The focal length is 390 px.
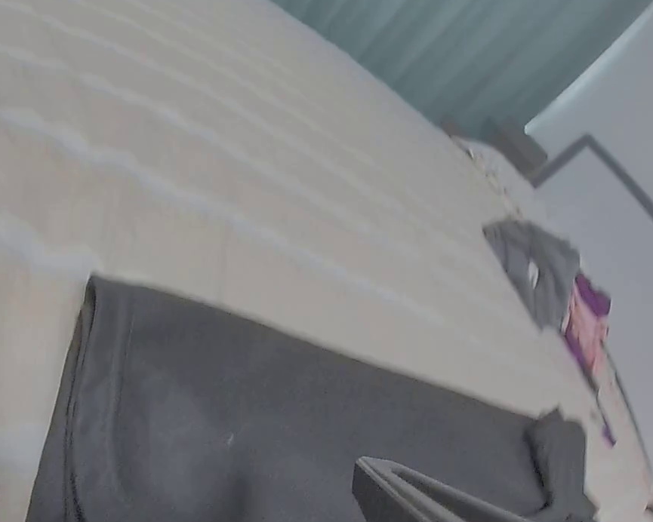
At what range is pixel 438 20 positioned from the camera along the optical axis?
4.962 ft

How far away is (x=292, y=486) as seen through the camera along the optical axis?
138mm

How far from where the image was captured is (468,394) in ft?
1.054

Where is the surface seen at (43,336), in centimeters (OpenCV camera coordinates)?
(-9.5, 2.6, 10.8)

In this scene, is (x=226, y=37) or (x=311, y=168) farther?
(x=226, y=37)

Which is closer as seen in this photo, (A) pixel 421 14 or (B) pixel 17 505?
(B) pixel 17 505

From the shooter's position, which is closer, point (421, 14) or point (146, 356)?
point (146, 356)

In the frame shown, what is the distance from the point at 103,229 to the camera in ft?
0.507

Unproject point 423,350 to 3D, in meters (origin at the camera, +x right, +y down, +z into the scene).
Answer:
(0.076, 0.067, 0.311)

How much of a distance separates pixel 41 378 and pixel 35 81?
0.612 ft

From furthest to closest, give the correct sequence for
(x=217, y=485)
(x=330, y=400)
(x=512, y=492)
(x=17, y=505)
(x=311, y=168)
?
(x=311, y=168), (x=512, y=492), (x=330, y=400), (x=217, y=485), (x=17, y=505)

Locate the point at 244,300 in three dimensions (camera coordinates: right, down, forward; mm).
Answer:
(-41, 20, 197)

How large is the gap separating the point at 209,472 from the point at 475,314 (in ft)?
1.316

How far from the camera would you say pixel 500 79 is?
1775mm

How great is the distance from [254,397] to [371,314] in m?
0.147

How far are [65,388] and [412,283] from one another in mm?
312

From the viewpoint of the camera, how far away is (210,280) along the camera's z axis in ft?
0.614

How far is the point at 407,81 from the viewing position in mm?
1700

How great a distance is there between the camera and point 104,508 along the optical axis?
0.085m

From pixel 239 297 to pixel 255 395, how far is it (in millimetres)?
60

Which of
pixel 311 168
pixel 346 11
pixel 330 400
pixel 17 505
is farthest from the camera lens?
pixel 346 11

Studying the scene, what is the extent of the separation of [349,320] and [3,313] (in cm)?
20.1

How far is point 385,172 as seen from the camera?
538 millimetres
